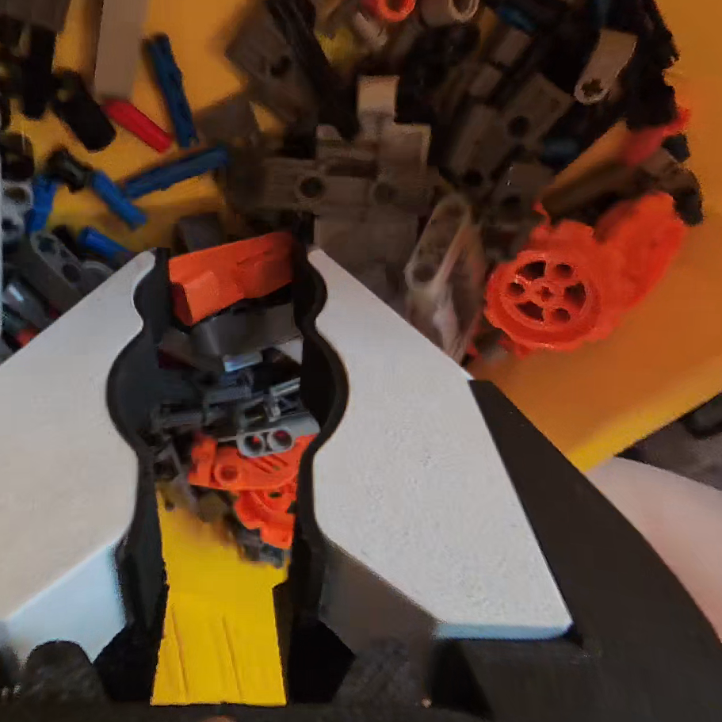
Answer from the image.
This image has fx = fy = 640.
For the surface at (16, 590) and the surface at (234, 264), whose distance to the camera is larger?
the surface at (234, 264)
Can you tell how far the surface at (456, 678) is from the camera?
0.07 metres
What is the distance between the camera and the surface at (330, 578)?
0.07 metres
